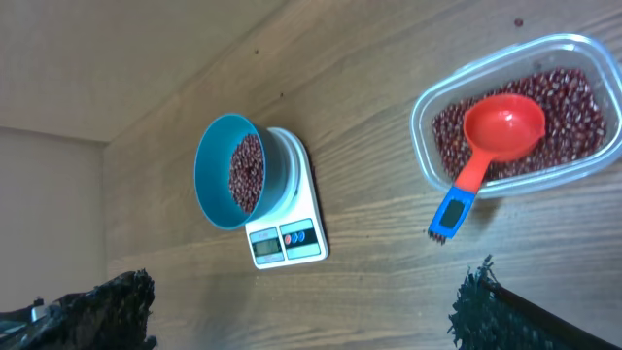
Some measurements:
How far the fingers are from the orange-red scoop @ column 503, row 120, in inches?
11.6 in
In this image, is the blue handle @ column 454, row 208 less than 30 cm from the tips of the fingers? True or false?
true
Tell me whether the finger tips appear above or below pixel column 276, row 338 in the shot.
above
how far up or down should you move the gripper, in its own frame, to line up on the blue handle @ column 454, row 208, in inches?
down 2.8 in
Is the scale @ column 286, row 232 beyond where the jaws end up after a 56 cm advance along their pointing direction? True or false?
false
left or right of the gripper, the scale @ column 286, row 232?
left
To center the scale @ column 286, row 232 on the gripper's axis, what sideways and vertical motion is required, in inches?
left 1.5 in and down 8.5 in
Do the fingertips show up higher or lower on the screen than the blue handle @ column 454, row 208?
lower
